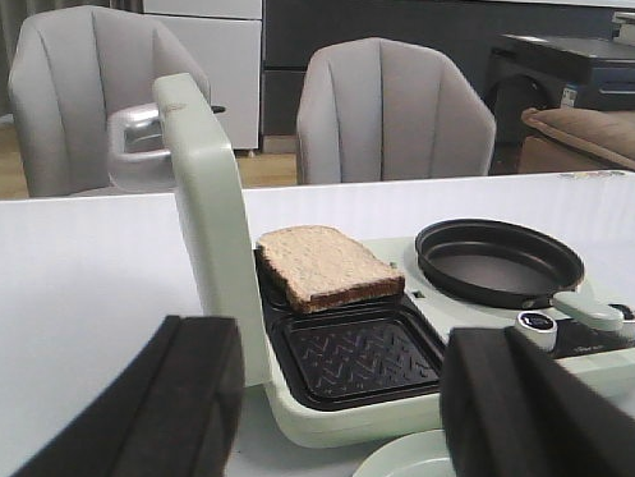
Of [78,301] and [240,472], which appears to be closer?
[240,472]

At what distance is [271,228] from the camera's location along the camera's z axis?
2.734 feet

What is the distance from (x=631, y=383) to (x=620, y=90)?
72.70 inches

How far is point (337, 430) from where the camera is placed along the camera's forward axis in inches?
17.08

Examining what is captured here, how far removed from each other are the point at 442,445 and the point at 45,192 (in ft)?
4.53

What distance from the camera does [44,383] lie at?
20.97 inches

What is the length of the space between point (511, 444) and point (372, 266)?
49.9 cm

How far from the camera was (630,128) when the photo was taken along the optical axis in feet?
5.56

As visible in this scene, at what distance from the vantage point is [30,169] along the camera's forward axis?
1553 mm

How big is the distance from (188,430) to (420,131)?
1455mm

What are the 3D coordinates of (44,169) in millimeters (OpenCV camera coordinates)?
(-663, -169, 1557)

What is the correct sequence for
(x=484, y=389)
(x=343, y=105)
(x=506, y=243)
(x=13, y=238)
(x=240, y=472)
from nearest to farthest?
(x=484, y=389) → (x=240, y=472) → (x=506, y=243) → (x=13, y=238) → (x=343, y=105)

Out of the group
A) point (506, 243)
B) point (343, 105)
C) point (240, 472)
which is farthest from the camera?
point (343, 105)

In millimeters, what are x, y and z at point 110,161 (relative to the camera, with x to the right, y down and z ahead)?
(-126, -47, 386)

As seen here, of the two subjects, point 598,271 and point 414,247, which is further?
point 598,271

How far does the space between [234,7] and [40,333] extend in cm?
280.4

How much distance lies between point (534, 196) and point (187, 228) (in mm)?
769

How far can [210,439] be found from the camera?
0.293ft

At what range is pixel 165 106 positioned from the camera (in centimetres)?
44.2

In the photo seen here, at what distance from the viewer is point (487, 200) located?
0.98 meters

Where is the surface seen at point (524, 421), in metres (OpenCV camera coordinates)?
(0.029, 0.026, 0.089)

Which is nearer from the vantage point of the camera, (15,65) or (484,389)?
(484,389)

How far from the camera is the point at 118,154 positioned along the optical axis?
15.41 inches
